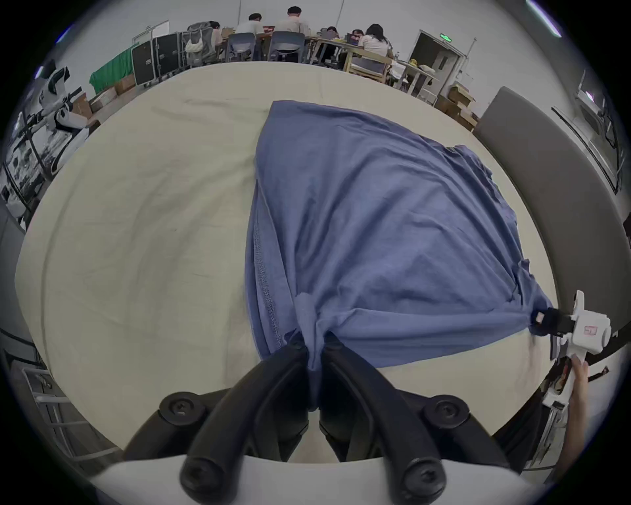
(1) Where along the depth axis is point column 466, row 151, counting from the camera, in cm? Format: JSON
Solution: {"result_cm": 33.9}
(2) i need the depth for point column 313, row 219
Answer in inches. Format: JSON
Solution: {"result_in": 7.7}
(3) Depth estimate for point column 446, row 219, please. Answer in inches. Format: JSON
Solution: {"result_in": 9.2}
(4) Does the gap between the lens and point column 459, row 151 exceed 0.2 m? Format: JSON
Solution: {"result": true}
